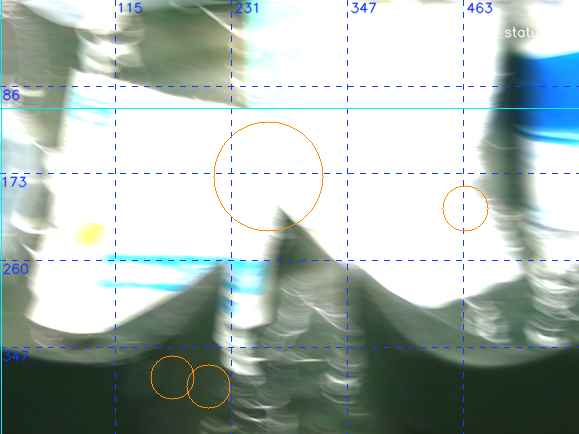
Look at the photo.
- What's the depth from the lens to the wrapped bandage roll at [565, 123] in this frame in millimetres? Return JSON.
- {"result_mm": 161}
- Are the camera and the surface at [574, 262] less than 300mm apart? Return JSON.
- {"result": true}
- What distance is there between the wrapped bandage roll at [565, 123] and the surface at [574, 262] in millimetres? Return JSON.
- {"result_mm": 88}
